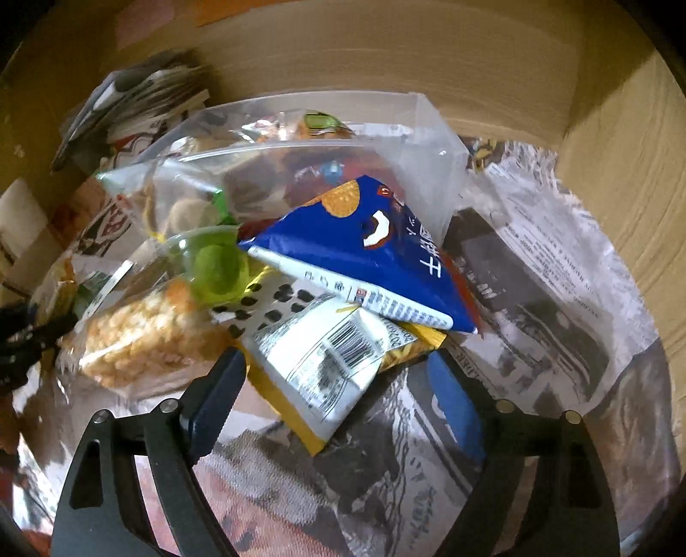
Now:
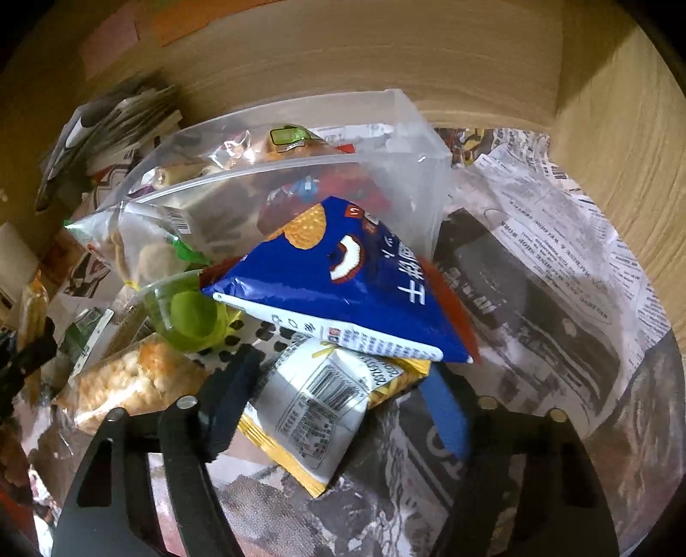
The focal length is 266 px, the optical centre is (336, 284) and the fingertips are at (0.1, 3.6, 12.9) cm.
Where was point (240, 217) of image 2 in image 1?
[264, 193]
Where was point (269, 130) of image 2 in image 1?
[302, 115]
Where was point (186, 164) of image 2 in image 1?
[215, 138]
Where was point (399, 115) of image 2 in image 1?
[419, 118]
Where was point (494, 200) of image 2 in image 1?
[500, 204]
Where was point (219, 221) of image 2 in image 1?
[243, 194]
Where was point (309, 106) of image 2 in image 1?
[333, 100]
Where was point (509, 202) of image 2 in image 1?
[513, 207]
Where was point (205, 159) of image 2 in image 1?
[235, 135]
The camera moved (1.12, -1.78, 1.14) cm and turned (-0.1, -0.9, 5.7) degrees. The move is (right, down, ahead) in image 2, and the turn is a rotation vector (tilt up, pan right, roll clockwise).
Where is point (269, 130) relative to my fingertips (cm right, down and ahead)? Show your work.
Match in image 1: (302, 115)
Lens distortion: too large to triangulate
Depth by eye ≈ 16.2 cm
Right of the camera ≈ -4.8 cm
Down from the camera ≈ -11.0 cm
From the fingertips = (right, down, depth) - fingertips = (-4.8, -11.0, 16.2) - (0.1, 3.6, 12.9) = (-4.9, -14.6, 3.3) cm
Between the fingers? no
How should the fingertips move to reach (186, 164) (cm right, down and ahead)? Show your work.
Match in image 1: (215, 138)
Lens distortion: too large to triangulate
Depth by eye ≈ 18.8 cm
Right of the camera ≈ -13.1 cm
Down from the camera ≈ -10.5 cm
From the fingertips = (right, down, depth) - fingertips = (-13.1, -10.5, 18.8) - (0.1, 3.6, 12.9) = (-13.2, -14.1, 5.9) cm
Between the fingers? no
